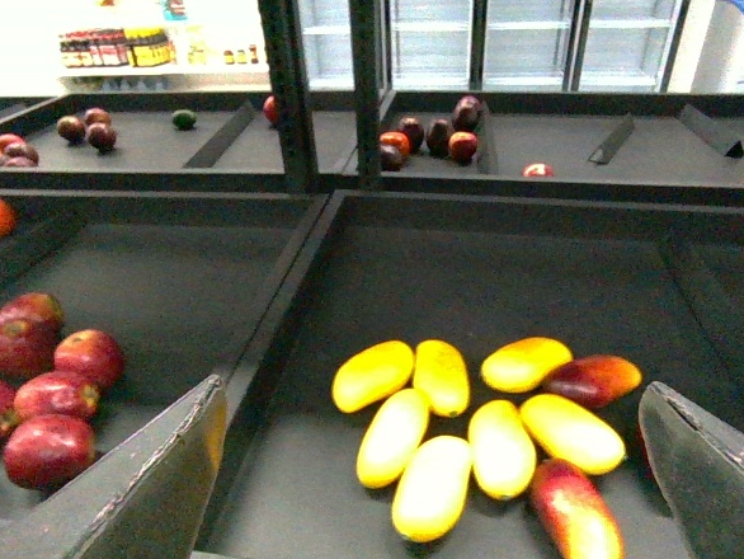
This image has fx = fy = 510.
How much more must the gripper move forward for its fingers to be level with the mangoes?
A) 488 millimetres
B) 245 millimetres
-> B
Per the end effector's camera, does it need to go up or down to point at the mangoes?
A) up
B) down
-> B
